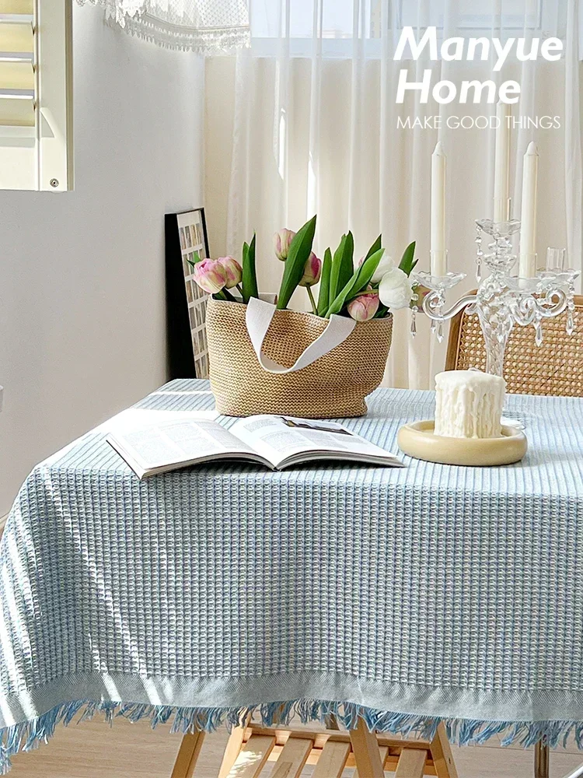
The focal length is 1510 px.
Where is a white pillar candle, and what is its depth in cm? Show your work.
Position in the image: (529, 214)
Endpoints: (528, 278), (531, 141)
Size in the image = √((531 − 528)² + (278 − 141)²) = 137 px
Actual size ≈ 19.3 cm
Distance from the camera = focal length × actual size ÷ size in the image = 1510 × 19.3 ÷ 137 = 212.7 cm
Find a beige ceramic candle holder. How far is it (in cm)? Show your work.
Position in the image: (461, 447)
Endpoints: (397, 441), (525, 450)
Size in the image = √((525 − 397)² + (450 − 441)²) = 128 px
Actual size ≈ 17.6 cm
Distance from the camera = focal length × actual size ÷ size in the image = 1510 × 17.6 ÷ 128 = 207.6 cm
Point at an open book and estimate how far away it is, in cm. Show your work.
Position in the image: (242, 443)
Endpoints: (106, 439), (400, 462)
Size in the image = √((400 − 106)² + (462 − 439)²) = 295 px
Actual size ≈ 40.6 cm
Distance from the camera = focal length × actual size ÷ size in the image = 1510 × 40.6 ÷ 295 = 207.8 cm
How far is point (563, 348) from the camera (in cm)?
303.1
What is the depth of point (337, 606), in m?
1.982
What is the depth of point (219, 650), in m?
1.993
